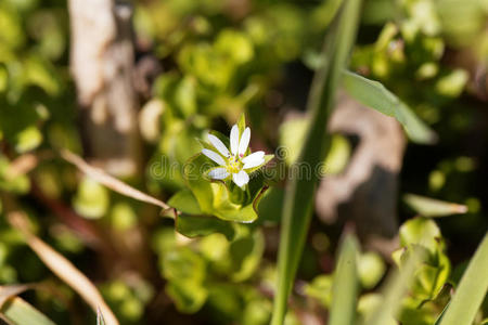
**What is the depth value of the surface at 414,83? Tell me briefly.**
The camera is separated from the surface at 414,83 by 119 mm.

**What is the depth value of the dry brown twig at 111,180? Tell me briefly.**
The camera is separated from the dry brown twig at 111,180 by 110 mm.

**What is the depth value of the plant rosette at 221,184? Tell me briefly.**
The camera is separated from the plant rosette at 221,184 by 97 mm.

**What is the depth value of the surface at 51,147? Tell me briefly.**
The camera is separated from the surface at 51,147 by 124 mm.

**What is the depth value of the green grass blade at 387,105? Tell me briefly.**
The camera is separated from the green grass blade at 387,105 by 92 mm.

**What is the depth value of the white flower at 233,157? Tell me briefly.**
The camera is separated from the white flower at 233,157 by 96 mm.

